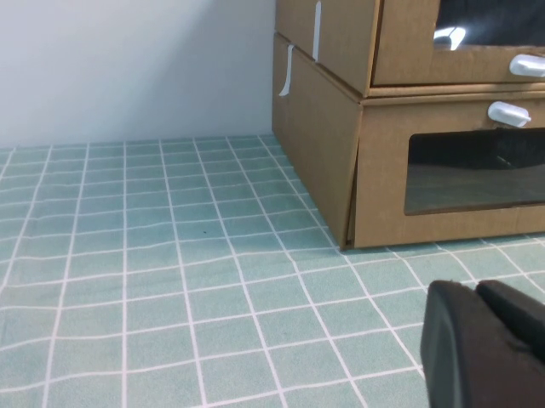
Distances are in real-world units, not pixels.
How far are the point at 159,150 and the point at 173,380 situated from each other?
46.9cm

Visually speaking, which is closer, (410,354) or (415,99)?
(410,354)

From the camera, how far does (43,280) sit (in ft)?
1.495

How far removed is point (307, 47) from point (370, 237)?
234 mm

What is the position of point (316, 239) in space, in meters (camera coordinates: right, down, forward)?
(0.048, 0.031, 0.523)

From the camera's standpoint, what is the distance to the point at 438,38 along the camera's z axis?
425mm

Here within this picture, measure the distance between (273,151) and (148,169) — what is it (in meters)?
0.183

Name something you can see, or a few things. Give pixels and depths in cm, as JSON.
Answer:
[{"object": "white wall", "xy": [129, 69], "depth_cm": 74.5}]

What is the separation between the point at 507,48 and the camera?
1.442 feet

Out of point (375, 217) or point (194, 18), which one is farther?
point (194, 18)

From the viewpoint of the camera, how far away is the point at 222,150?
758 millimetres

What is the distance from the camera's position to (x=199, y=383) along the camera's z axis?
347mm

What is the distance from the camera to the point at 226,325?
401 millimetres

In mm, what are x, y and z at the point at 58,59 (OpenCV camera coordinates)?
(-290, -207, 721)

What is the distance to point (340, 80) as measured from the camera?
19.17 inches

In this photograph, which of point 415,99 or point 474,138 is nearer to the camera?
point 415,99

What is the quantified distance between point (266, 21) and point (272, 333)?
1.680ft

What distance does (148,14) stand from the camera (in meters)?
0.717
